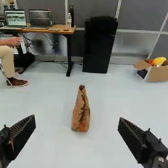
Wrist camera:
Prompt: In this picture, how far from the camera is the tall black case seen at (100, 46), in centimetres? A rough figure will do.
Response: 166 cm.

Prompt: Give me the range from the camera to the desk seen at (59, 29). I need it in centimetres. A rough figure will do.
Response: 141 cm.

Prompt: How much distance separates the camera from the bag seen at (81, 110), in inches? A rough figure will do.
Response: 36 in.

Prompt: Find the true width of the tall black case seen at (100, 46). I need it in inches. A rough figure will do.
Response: 17 in.

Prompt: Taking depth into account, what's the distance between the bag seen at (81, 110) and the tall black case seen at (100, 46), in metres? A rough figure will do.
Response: 1.20 m.

